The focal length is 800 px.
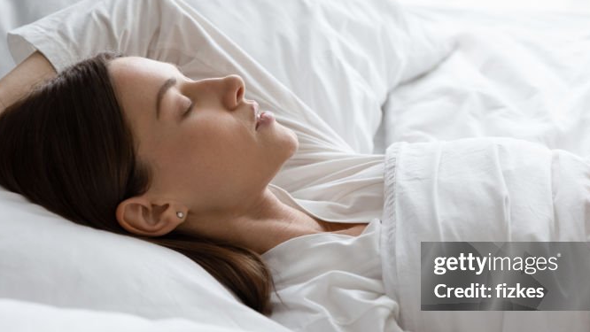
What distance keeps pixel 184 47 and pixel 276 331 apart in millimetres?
600

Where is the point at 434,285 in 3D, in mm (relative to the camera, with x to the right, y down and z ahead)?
(166, 143, 941)

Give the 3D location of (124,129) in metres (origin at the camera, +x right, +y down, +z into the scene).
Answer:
(-0.21, -0.04, 1.00)

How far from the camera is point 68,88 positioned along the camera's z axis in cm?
102

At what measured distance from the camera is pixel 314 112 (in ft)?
4.42

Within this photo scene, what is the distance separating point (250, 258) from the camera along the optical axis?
1.00 m

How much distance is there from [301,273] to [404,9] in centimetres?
89

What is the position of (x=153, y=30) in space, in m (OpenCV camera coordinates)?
(-0.23, -0.22, 1.32)

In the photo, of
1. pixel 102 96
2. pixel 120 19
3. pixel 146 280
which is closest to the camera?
pixel 146 280

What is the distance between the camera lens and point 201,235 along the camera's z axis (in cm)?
107

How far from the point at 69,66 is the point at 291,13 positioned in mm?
528

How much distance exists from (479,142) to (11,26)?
838 millimetres

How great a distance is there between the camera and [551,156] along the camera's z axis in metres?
1.10

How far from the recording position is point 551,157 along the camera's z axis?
1.10 metres

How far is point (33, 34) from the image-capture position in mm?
1233

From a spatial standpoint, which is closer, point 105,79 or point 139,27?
point 105,79

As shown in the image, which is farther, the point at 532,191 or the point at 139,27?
the point at 139,27

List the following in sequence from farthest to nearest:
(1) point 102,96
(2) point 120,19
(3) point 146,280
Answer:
1. (2) point 120,19
2. (1) point 102,96
3. (3) point 146,280

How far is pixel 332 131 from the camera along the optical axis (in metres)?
1.31

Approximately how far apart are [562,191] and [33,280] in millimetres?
657

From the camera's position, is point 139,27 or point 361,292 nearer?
point 361,292

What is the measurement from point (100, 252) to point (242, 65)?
53 centimetres

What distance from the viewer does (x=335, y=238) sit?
3.41 ft
